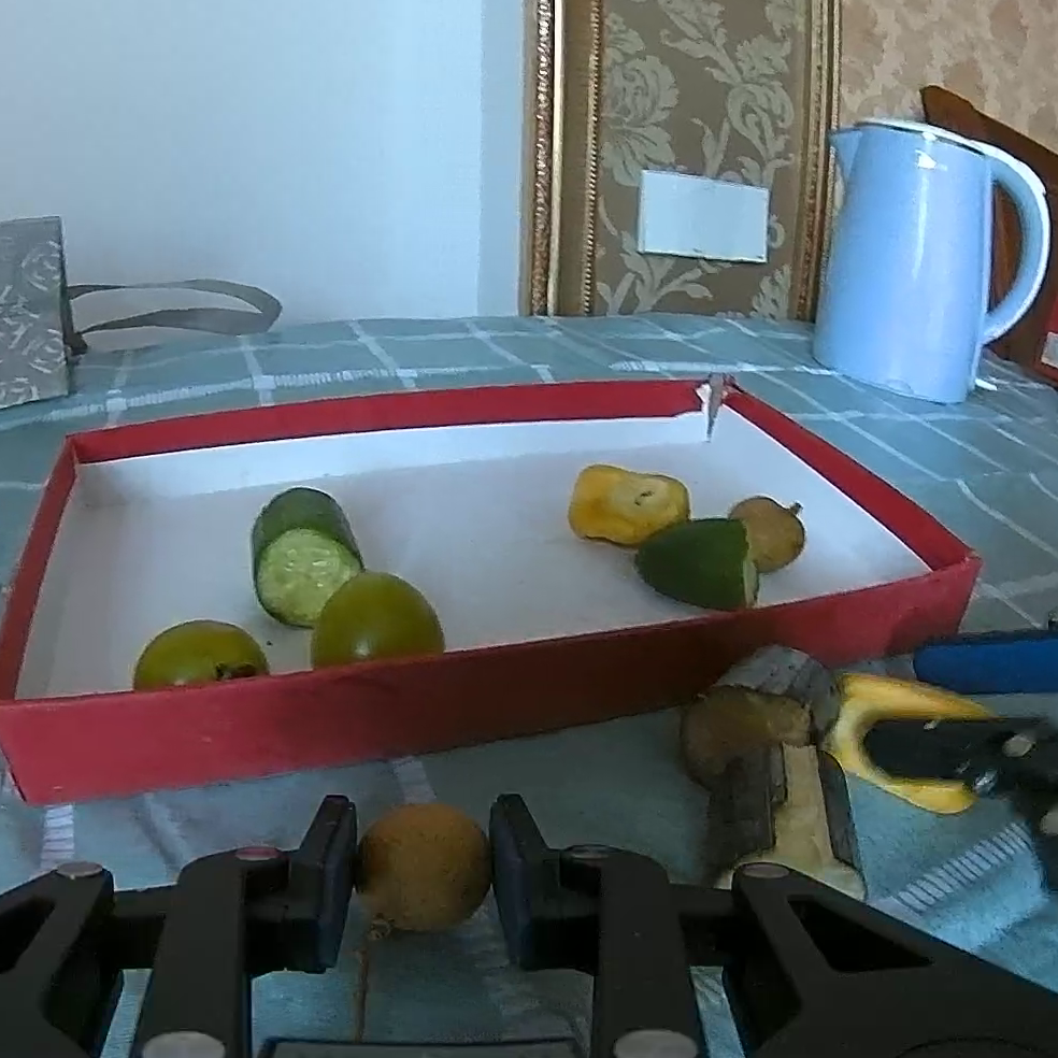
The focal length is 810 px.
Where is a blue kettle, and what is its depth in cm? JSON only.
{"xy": [903, 308], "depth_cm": 53.1}
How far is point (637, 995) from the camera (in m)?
0.069
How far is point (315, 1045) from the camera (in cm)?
6.1
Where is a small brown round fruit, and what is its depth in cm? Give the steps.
Location: (419, 856)
Endpoints: (423, 803), (423, 931)
Apparent span = 931 - 803 = 128 px
Real span ~ 2.2 cm
Distance from the camera = focal length * real span / apparent span = 810 * 2.2 / 128 = 13.9 cm
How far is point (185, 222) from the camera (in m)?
0.686
